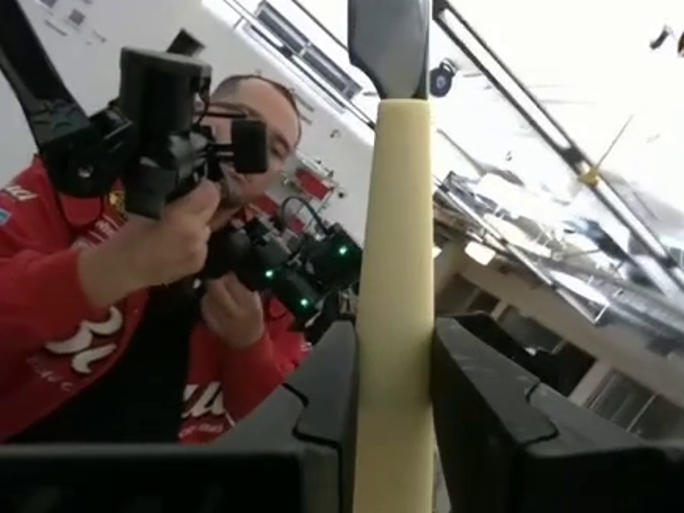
camera to pixel column 196, row 155 distance pls
a: 24.1 cm b: 12.5 cm c: 46.3 cm
=> c
Does pixel column 155, row 501 or pixel column 332, row 407 sit farther from the camera?
a: pixel column 155, row 501 b: pixel column 332, row 407
=> b
Measure the straight-line distance from pixel column 155, row 501 to pixel column 332, row 407.
a: 5.2 cm b: 3.4 cm
=> b
distance from camera to pixel column 540, row 465?
a: 5.5 cm b: 8.4 cm c: 13.0 cm d: 3.5 cm
=> a
Camera-to-pixel column 384, row 419 range?
a: 9.4 cm b: 3.3 cm c: 16.1 cm d: 5.6 cm
=> a
Would you say pixel column 382, row 327 sits under 5 cm away from the camera?
a: No b: Yes
=> a
Distance between pixel column 681, row 7 and pixel column 196, row 155 please
a: 161.4 cm b: 261.4 cm
=> b
In the actual world, pixel column 382, row 327 is how far from pixel column 540, row 465?
a: 4.8 cm b: 2.7 cm
=> a
